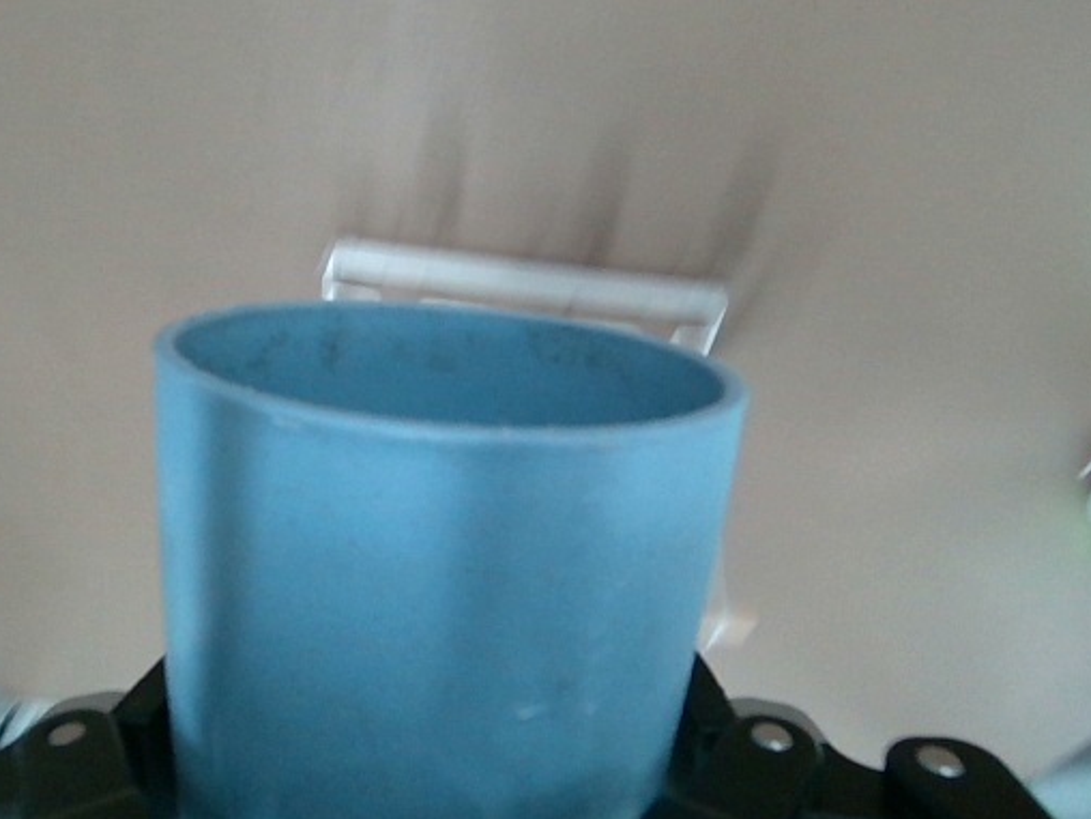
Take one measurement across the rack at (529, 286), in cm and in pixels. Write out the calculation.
Actual size ~ 23.4 cm
Edge pixels: (323, 263), (722, 320)
Size in the image = sqrt((722 - 323)**2 + (320 - 263)**2) = 403 px
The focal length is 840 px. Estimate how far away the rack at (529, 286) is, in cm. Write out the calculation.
Distance from the camera = focal length * actual size / size in the image = 840 * 23.4 / 403 = 48.8 cm
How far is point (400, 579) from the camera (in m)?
0.088
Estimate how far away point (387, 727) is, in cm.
9.3
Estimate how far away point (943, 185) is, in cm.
42.3
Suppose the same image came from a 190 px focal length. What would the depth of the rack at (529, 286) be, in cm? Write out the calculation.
Distance from the camera = focal length * actual size / size in the image = 190 * 23.4 / 403 = 11.0 cm
